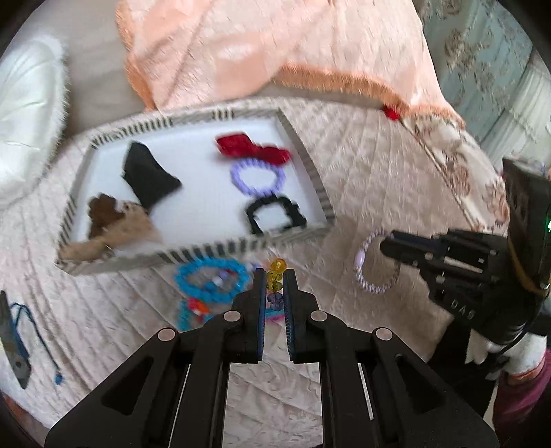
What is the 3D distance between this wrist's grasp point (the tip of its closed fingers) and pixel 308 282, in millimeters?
97

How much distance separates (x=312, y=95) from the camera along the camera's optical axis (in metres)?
0.428

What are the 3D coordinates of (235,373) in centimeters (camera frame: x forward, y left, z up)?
(15.8, 3.4, -13.4)

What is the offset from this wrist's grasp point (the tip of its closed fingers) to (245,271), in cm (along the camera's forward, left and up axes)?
(7.2, 2.7, -0.9)

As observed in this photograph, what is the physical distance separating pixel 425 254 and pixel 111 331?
302mm

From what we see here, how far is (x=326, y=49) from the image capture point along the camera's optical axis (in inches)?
12.42

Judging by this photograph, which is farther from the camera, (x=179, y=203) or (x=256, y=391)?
(x=179, y=203)

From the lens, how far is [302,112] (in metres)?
0.393

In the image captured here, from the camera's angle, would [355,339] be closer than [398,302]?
Yes

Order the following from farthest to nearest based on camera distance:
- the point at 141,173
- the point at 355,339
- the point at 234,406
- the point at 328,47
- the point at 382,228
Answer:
1. the point at 328,47
2. the point at 382,228
3. the point at 141,173
4. the point at 234,406
5. the point at 355,339

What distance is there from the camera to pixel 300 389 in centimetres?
15.6

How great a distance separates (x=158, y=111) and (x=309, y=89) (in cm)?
33.2

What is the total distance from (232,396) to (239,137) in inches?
12.60

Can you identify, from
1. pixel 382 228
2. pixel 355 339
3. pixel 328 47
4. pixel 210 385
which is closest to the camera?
pixel 210 385

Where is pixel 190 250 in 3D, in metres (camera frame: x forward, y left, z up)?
(0.183, 0.075, -0.022)

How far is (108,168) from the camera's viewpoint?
253 millimetres

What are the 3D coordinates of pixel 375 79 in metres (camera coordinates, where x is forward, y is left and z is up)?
(0.382, -0.250, 0.357)

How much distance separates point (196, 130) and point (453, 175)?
609 millimetres

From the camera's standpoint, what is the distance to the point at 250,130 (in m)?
0.328

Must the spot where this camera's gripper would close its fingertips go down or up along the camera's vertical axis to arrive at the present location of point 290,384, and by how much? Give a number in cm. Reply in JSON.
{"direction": "down", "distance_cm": 11.3}

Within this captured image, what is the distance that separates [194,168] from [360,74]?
0.422m

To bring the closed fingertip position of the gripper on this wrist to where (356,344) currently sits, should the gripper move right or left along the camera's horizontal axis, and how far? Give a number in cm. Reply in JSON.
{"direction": "right", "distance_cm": 3.0}

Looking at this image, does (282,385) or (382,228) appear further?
(382,228)

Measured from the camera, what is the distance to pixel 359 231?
260mm

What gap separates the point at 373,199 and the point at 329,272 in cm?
14.6

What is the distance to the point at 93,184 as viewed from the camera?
9.25 inches

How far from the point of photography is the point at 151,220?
0.223 metres
